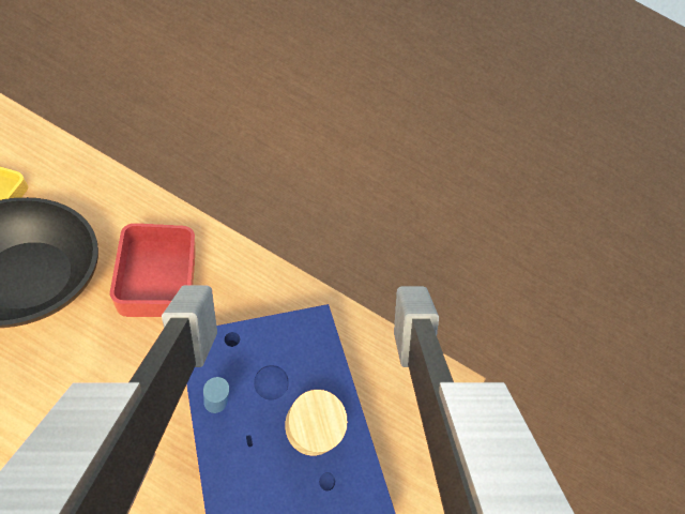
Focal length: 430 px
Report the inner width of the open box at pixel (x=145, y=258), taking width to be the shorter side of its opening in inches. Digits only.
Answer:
2.3
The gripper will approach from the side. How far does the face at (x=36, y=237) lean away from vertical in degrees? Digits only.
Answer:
57
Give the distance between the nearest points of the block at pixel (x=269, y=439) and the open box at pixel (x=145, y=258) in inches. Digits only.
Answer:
1.3
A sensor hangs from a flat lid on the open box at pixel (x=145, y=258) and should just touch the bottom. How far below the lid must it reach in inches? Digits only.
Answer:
1.0
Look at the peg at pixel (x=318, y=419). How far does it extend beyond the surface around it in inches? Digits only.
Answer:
0.8
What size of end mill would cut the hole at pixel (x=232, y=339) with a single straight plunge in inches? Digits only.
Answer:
0.5
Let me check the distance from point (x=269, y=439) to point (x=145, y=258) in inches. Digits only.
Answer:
8.5
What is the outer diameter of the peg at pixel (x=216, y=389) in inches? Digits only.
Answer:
0.7
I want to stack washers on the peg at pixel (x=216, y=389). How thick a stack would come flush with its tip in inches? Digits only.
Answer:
1.4
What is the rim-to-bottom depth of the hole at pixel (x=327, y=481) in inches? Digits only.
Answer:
0.2
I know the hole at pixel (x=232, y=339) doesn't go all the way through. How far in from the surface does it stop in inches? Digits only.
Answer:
0.8
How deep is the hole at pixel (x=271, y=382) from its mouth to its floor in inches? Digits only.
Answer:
0.2
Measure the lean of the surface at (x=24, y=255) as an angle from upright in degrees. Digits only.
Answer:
90
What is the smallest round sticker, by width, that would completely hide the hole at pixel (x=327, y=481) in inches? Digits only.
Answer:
0.5
